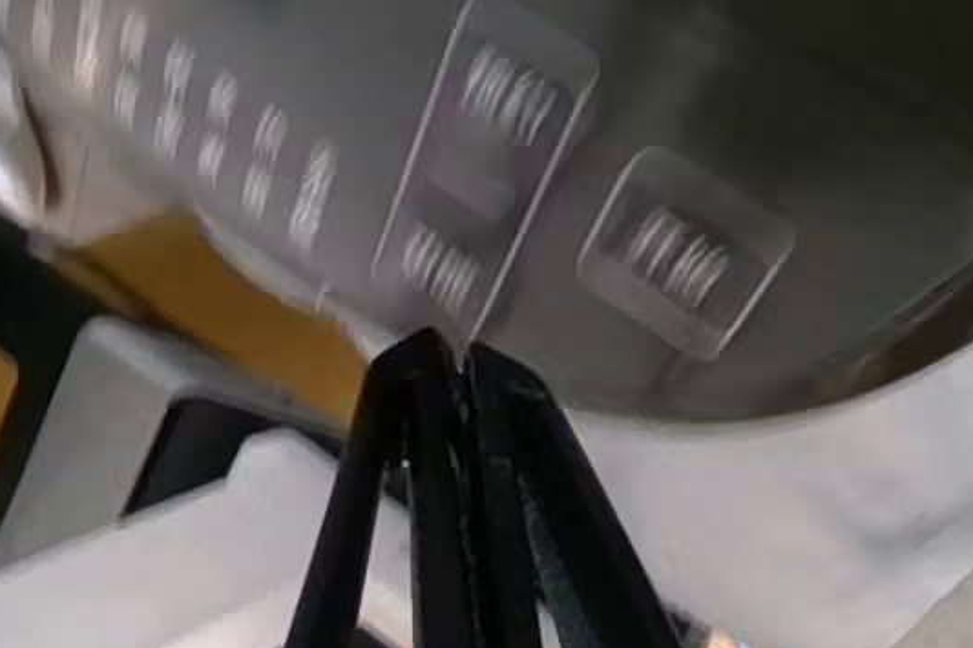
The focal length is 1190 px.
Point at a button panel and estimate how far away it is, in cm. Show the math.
Position in the image: (488, 161)
Edges: (417, 137), (542, 193)
Span in pixels = √((542 − 417)² + (193 − 137)²) = 137 px
Physical span ≈ 1.9 cm
Distance = focal length × physical span ÷ span in pixels = 1190 × 1.9 ÷ 137 = 16.5 cm
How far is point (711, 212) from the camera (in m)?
0.139
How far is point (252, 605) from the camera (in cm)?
35.5
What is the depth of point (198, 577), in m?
0.355
